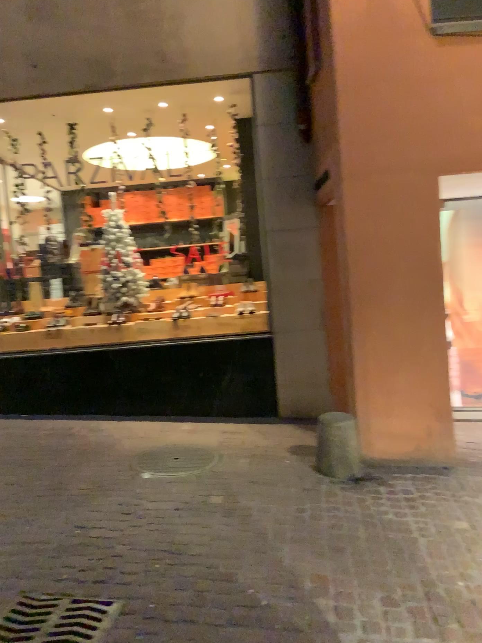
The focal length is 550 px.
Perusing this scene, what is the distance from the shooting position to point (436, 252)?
4.13m

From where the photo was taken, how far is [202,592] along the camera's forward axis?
255 cm

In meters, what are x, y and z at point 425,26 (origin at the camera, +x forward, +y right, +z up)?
(4.00, 1.36, 2.17)

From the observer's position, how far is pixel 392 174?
13.5 ft

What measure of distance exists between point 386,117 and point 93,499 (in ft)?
11.1

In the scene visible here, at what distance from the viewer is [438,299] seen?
4.14 m

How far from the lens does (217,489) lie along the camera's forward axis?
3741mm

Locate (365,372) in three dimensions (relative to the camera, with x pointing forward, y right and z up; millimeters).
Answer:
(4236, 960, -388)

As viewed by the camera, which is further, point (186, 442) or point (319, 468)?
point (186, 442)

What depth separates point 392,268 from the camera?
414 centimetres

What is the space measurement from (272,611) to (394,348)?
7.54ft

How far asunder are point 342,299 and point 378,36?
196 centimetres

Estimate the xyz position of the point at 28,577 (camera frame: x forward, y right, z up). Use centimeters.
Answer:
(270, -103, -124)

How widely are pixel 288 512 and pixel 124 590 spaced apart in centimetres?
116

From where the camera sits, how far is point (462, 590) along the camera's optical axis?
258 centimetres

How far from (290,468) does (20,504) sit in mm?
1874

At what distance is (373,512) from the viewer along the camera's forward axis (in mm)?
3391

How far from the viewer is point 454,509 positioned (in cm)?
342

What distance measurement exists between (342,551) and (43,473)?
2218mm
